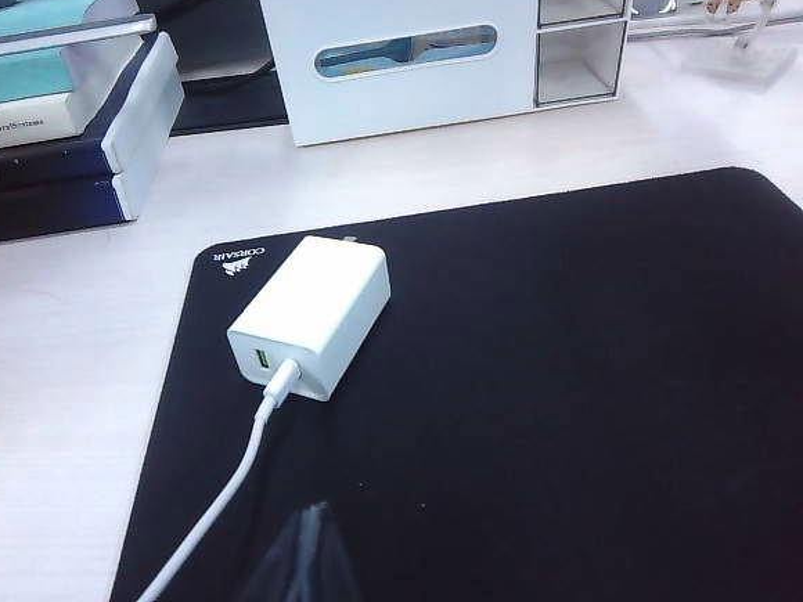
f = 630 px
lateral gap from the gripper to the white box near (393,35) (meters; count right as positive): +0.018
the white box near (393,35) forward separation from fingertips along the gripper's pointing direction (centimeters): 36.4
